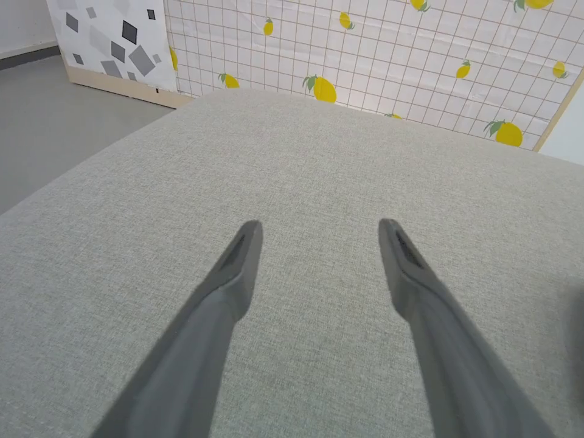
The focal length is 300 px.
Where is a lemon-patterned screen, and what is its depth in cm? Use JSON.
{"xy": [407, 55], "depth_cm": 84.5}
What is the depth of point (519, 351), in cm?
18.8
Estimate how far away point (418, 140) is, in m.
0.396
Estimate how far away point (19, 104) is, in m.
1.127
